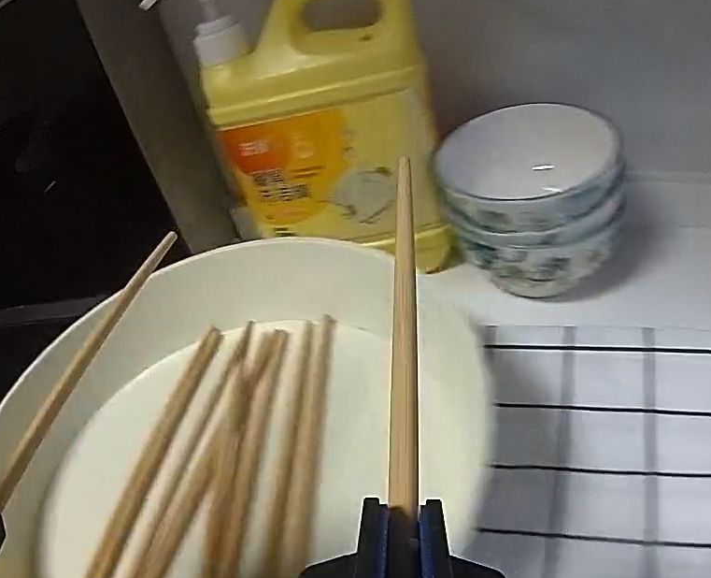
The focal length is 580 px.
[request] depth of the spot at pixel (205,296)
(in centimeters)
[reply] 37.1 centimeters
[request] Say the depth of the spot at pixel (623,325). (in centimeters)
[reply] 33.5 centimeters
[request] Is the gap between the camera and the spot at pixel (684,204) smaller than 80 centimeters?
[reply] yes
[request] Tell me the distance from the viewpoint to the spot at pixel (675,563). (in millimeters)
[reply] 209 millimeters
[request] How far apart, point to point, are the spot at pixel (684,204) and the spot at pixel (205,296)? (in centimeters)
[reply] 35.3 centimeters
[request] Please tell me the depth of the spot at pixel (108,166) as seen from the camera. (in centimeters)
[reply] 41.2 centimeters
